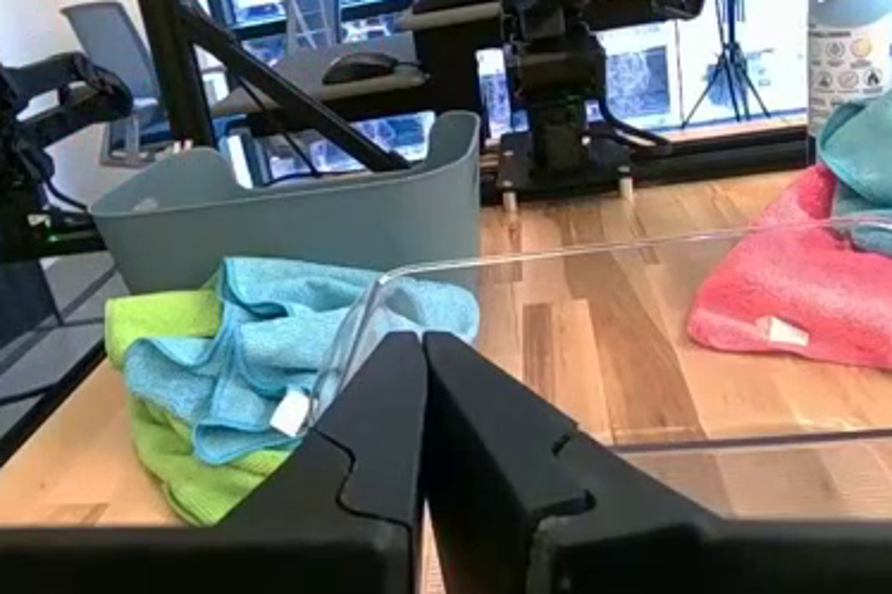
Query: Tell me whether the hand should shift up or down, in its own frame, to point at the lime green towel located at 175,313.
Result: down
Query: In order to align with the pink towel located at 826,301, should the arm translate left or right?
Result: right
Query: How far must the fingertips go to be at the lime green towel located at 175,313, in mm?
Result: 405 mm
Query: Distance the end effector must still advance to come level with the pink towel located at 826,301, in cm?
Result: 29.4 cm
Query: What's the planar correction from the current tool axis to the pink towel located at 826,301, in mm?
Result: 252 mm to the right; 133 mm down
